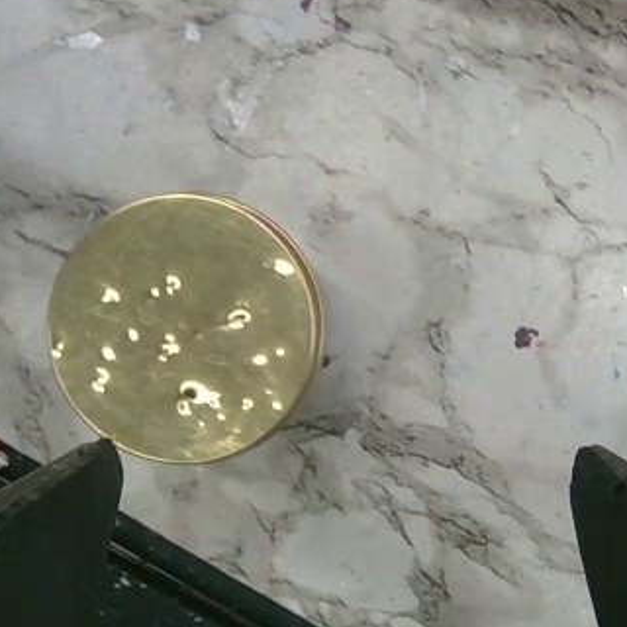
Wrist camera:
Operator: Looking at the gold lid, how wide is it? A rough figure will do.
Robot: ~84 millimeters.
Operator: Guess how far the gold lid is from the lens. A rough figure will do.
Robot: ~232 millimeters.
